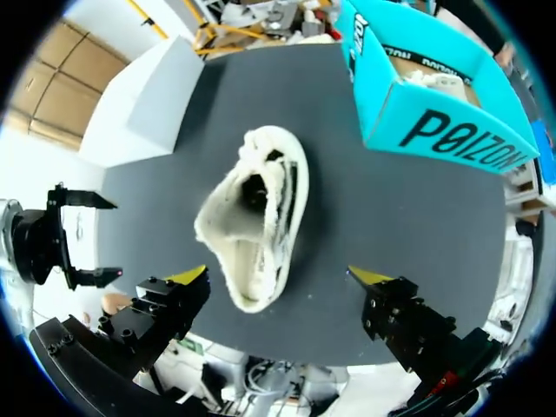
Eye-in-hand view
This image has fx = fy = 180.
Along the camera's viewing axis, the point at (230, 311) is 270 millimetres out.
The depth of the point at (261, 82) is 315 millimetres.
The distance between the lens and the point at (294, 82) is 297 millimetres.
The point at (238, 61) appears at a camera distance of 344 millimetres.
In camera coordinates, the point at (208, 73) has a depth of 361 millimetres.
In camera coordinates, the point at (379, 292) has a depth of 67 millimetres.
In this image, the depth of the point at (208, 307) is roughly 279 millimetres.
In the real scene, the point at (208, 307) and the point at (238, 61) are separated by 546 millimetres, point to point.
